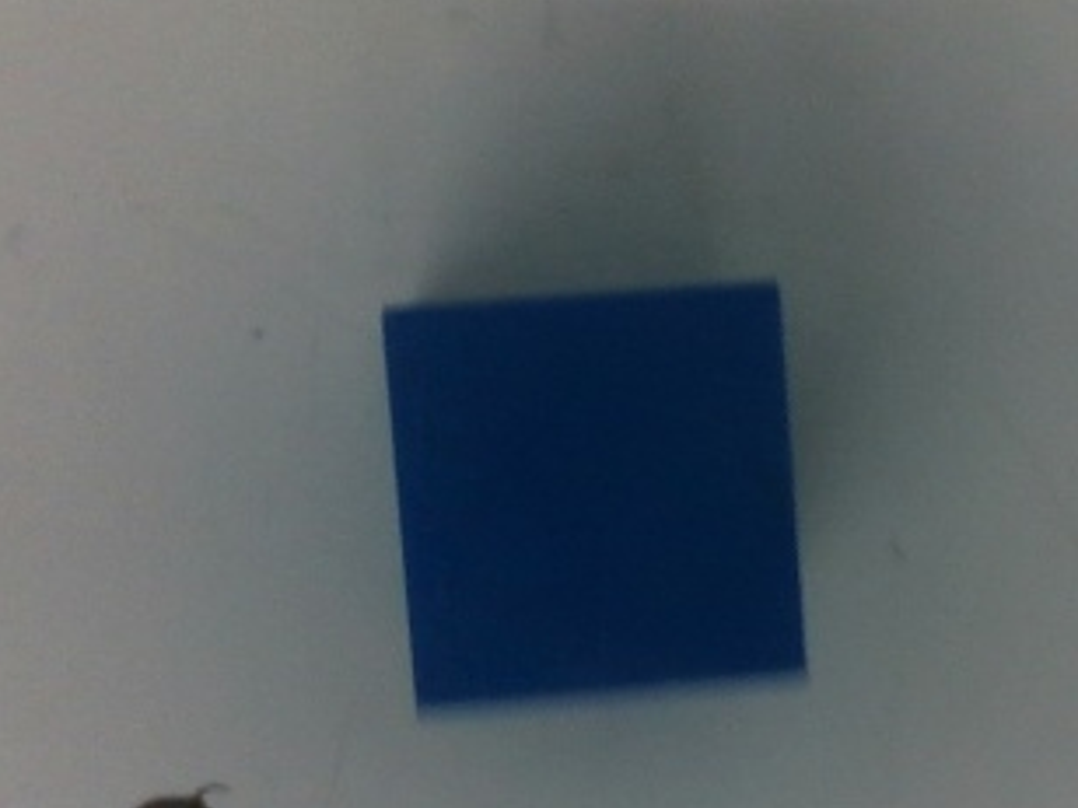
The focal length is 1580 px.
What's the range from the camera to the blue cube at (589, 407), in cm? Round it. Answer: 19 cm
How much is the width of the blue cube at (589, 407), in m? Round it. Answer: 0.05 m
